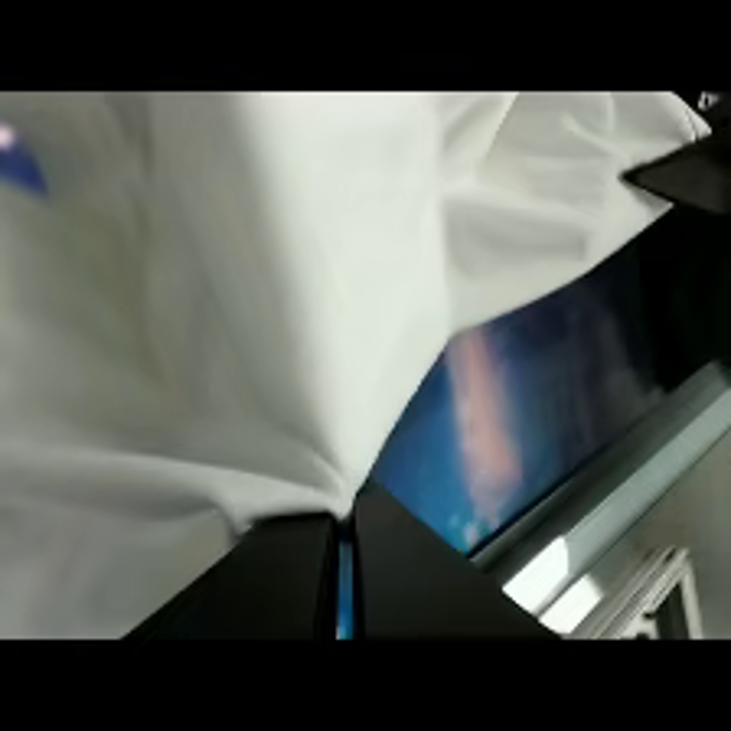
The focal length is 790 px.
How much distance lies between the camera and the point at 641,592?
27.97 inches

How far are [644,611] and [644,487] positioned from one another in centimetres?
11.5

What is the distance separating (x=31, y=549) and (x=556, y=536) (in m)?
0.437

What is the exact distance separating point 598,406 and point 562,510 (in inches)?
3.98

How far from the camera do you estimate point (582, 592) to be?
65.8 cm

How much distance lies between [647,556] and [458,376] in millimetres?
338

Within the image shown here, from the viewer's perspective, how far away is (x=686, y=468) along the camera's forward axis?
81.5 centimetres

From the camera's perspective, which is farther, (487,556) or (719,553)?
(719,553)

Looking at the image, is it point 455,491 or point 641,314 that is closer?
point 455,491

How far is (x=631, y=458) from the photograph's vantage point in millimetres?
730

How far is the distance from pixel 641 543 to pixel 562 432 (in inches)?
6.97

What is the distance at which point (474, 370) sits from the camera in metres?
0.560

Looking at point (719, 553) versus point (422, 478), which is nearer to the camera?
point (422, 478)

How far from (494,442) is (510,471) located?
1.27 inches

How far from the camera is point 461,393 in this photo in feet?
1.805

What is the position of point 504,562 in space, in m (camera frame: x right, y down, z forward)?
(0.123, 0.139, 0.591)

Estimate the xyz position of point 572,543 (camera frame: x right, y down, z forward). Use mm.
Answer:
(191, 136, 647)

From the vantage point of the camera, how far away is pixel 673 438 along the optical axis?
2.604ft

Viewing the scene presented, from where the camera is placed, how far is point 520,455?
0.600 m

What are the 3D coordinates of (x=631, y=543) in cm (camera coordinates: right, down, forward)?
(26.8, 15.2, 72.3)

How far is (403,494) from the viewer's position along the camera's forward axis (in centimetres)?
50.5
